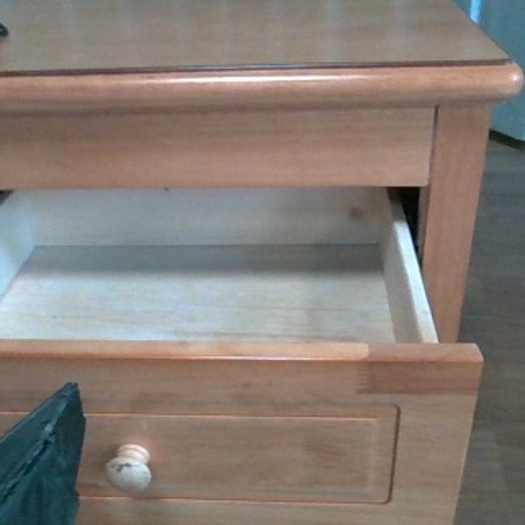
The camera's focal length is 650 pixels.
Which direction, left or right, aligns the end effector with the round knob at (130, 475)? Left
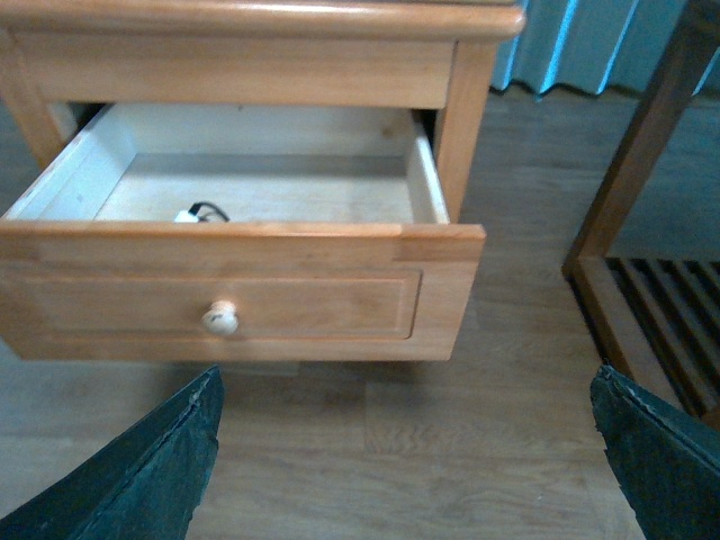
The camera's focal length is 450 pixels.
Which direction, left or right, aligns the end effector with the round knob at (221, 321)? Left
